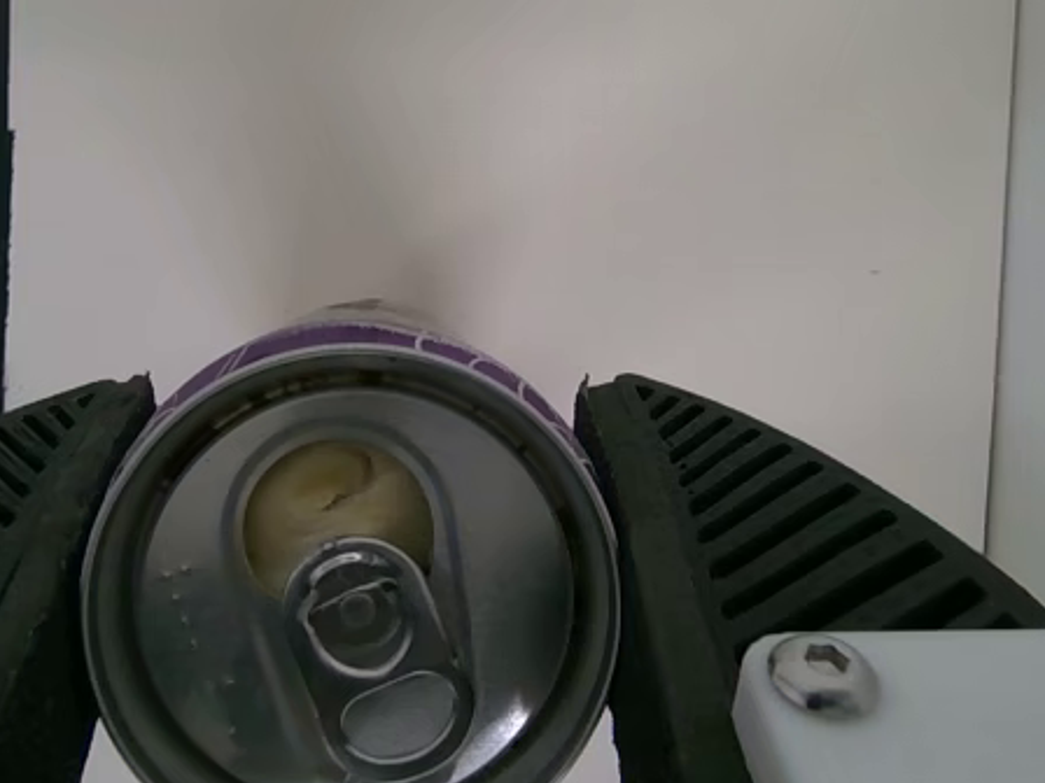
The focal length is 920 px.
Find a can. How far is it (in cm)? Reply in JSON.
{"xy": [353, 588], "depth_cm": 9.2}
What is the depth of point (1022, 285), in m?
0.28
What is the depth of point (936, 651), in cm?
6.5
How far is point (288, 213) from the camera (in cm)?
26.1
